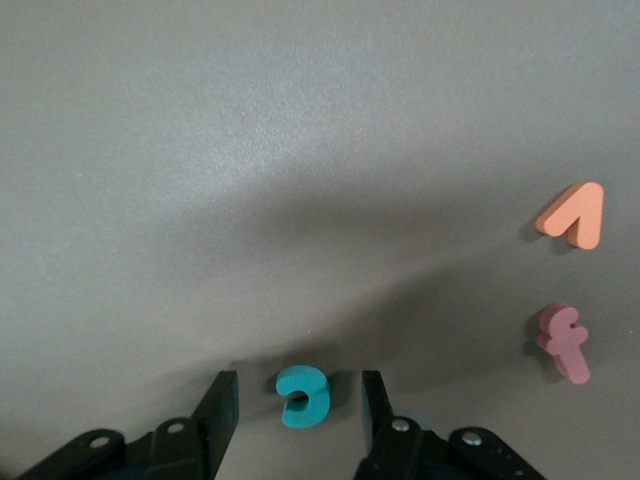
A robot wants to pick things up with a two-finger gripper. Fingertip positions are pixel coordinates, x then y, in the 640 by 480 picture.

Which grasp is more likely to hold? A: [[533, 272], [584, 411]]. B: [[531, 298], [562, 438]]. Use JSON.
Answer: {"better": "A", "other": "slips"}

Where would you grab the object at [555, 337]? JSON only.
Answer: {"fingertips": [[509, 350], [609, 325]]}

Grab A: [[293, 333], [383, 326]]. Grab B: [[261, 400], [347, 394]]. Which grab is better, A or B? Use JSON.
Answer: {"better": "B", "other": "misses"}

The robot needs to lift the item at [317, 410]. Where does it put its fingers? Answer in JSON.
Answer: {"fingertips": [[254, 398], [355, 385]]}

